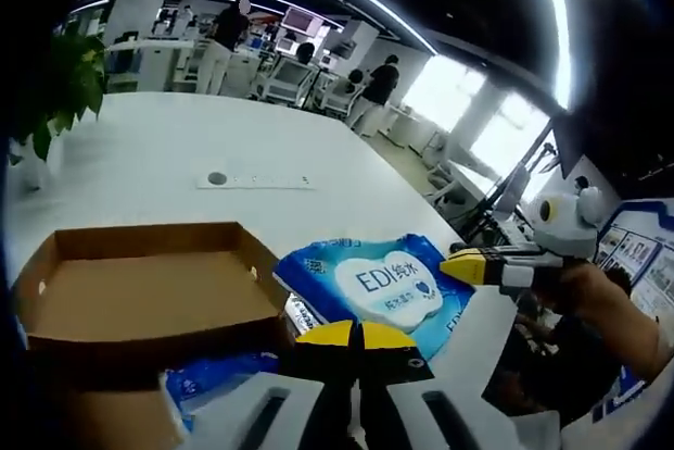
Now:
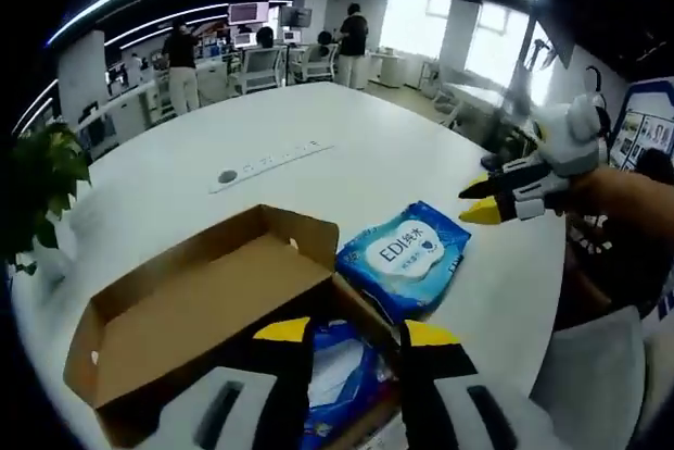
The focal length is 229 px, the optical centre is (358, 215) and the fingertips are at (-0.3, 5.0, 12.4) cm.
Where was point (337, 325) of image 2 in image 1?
[268, 357]
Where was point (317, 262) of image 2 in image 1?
[269, 300]
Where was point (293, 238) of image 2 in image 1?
[255, 267]
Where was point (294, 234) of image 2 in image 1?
[257, 264]
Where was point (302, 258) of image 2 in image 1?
[257, 289]
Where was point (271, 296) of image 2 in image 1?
[217, 314]
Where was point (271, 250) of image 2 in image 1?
[232, 270]
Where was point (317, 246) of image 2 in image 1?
[273, 285]
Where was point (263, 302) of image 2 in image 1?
[207, 317]
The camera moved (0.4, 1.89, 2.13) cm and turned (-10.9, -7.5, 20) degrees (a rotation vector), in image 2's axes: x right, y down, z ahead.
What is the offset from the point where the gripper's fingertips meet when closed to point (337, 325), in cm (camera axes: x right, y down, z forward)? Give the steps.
In image 1: (268, 357)
Lens distortion: too large to triangulate
Depth ~ 18.2 cm
Right of the camera ~ -1.9 cm
Down from the camera ~ 9.6 cm
Offset = (right, down, depth) - fingertips = (-1.9, 9.6, 18.2) - (-0.3, 5.0, 12.4) = (-1.6, 4.6, 5.8) cm
Between the fingers? no
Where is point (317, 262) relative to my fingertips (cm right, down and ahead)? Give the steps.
In image 1: (269, 300)
Lens distortion: too large to triangulate
Depth ~ 19.6 cm
Right of the camera ~ -3.6 cm
Down from the camera ~ 4.2 cm
Offset = (right, down, depth) - fingertips = (-3.6, 4.2, 19.6) - (-0.3, 5.0, 12.4) = (-3.3, -0.8, 7.2) cm
Between the fingers? no
